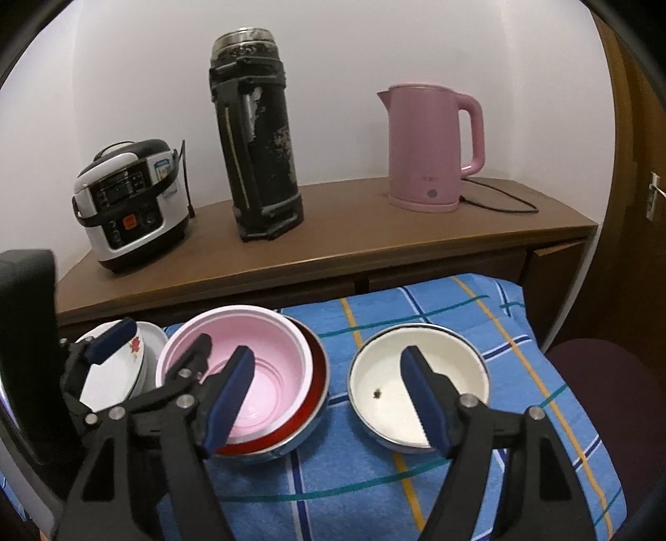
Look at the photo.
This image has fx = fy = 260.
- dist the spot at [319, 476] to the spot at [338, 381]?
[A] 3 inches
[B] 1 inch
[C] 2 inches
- A
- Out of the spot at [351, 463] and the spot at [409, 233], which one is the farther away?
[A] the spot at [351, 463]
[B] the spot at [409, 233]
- B
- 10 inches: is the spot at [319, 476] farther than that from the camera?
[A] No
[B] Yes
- A
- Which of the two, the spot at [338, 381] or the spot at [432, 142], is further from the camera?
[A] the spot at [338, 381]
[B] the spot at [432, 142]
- B
